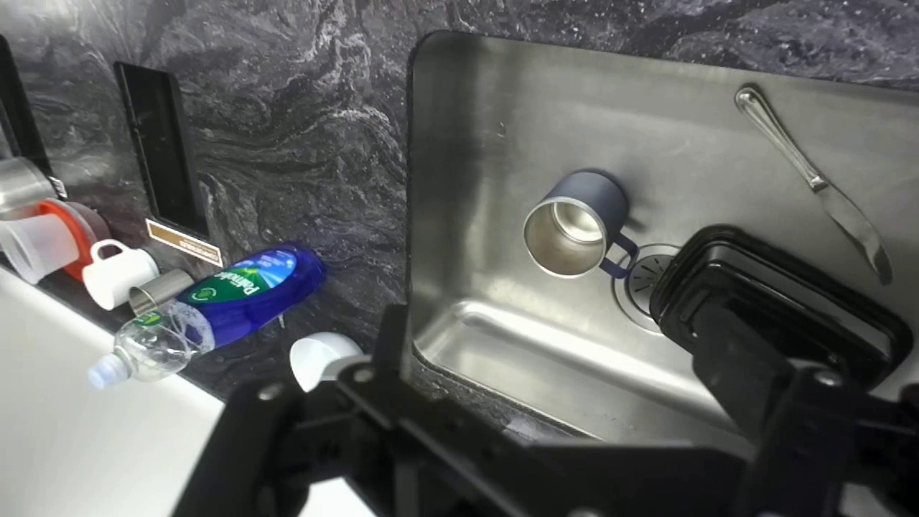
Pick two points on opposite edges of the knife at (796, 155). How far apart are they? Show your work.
Real size ~ 22.0 cm
Edge pixels: (740, 87), (892, 271)
Size in pixels = sqrt((892 - 740)**2 + (271 - 87)**2) = 239 px
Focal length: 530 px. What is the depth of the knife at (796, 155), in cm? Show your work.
Depth = focal length * real size / size in pixels = 530 * 22.0 / 239 = 48.8 cm
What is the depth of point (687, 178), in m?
0.550
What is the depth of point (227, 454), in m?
0.089
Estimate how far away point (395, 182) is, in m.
0.575
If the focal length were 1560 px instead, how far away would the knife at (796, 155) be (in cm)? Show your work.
Depth = focal length * real size / size in pixels = 1560 * 22.0 / 239 = 143.6 cm
